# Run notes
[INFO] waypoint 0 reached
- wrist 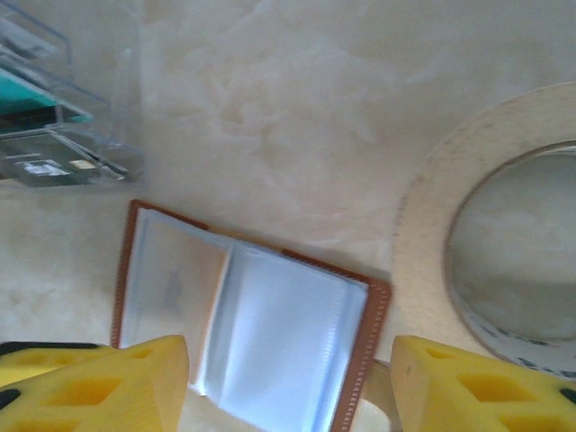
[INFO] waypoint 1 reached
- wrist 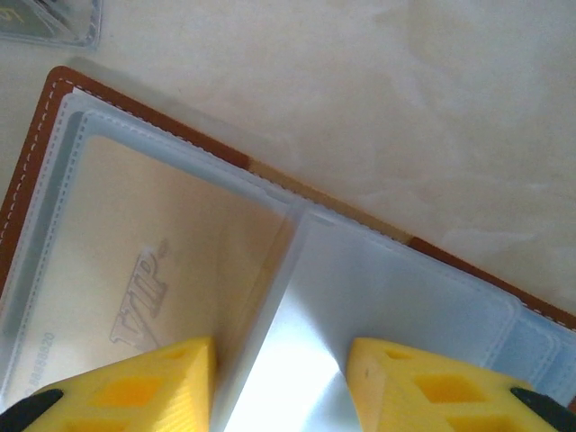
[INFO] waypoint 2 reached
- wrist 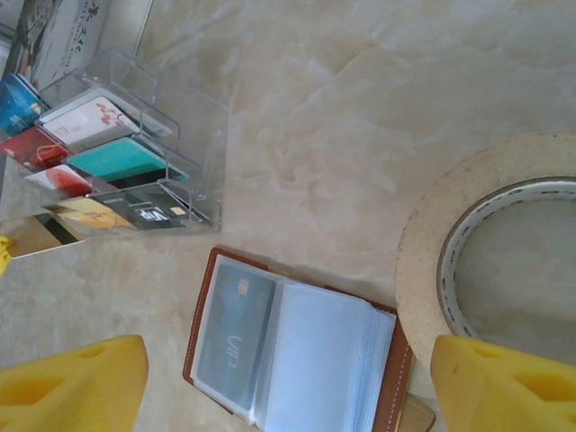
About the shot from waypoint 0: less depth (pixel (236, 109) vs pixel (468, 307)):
pixel (468, 307)
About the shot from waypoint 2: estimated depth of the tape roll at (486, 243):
170 millimetres
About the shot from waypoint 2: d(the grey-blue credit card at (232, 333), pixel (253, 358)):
23 millimetres
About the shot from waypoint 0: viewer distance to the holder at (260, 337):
183 millimetres
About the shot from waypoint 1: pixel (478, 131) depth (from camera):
85 millimetres
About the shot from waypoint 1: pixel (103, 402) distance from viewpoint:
64 millimetres
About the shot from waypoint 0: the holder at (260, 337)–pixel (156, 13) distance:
190 millimetres
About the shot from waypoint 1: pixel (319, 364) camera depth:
87 millimetres
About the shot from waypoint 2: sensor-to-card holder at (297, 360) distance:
208 millimetres
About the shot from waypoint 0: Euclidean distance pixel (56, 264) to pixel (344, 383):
213 millimetres
